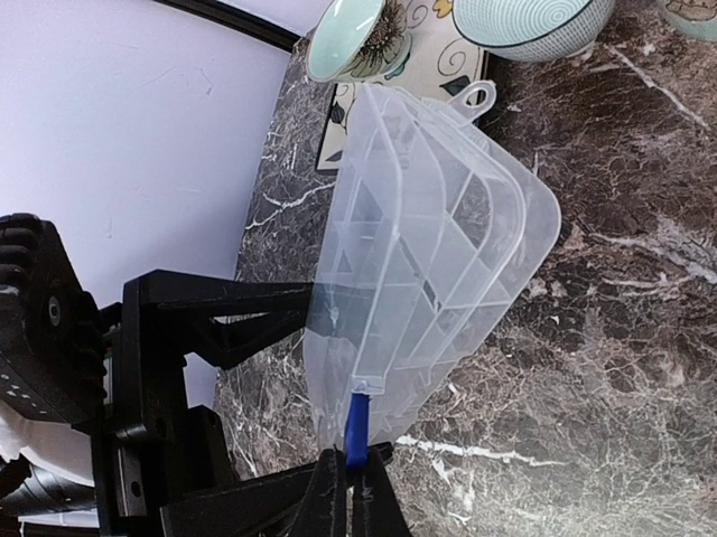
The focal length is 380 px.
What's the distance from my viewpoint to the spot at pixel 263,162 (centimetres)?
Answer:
About 58.4 centimetres
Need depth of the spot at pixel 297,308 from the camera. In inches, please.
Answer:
About 6.3 inches
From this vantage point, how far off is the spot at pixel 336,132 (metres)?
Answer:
About 0.383 metres
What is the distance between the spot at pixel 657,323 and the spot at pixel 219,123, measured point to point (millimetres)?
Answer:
About 648 millimetres
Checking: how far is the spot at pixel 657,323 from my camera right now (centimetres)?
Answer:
About 13.9 centimetres
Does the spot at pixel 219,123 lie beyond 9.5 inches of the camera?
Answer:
Yes
